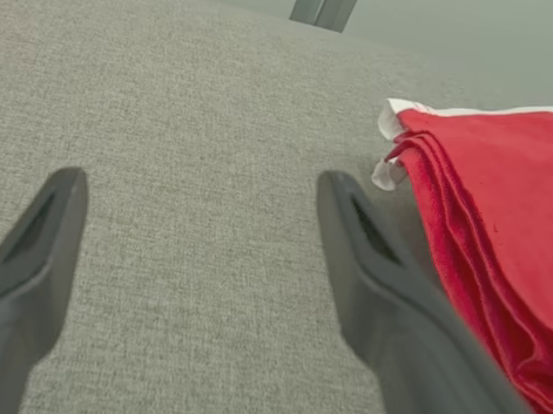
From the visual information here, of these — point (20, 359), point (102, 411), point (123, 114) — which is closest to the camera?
point (20, 359)

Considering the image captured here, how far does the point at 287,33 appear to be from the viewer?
15.99 inches

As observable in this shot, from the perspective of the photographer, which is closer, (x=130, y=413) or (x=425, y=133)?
(x=130, y=413)

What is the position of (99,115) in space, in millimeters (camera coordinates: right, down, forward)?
(-82, -42, 256)

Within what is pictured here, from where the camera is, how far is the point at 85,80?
272 mm

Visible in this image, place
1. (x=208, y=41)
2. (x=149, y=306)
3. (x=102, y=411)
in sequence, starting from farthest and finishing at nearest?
1. (x=208, y=41)
2. (x=149, y=306)
3. (x=102, y=411)

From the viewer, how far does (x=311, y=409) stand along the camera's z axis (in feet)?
0.64

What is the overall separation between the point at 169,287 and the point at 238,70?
165 mm

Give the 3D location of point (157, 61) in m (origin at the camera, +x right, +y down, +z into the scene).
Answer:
(-0.065, -0.081, 0.306)

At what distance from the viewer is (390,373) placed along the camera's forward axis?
7.9 centimetres

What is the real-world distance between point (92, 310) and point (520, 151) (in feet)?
0.58

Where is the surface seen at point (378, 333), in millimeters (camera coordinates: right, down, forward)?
(14, 17, 82)

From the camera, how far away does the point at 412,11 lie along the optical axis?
753 millimetres

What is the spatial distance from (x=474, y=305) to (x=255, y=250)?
0.08 m

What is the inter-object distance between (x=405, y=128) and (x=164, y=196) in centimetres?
10.6

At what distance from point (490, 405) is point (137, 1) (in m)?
0.36

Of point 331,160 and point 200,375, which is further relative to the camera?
point 331,160

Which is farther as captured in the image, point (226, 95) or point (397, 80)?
point (397, 80)

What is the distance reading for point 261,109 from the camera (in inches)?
11.96

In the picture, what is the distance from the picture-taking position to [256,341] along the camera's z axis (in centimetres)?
20.4

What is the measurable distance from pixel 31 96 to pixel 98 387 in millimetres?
144

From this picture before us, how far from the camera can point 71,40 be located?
295 millimetres

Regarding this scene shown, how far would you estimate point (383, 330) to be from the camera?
8.1 cm
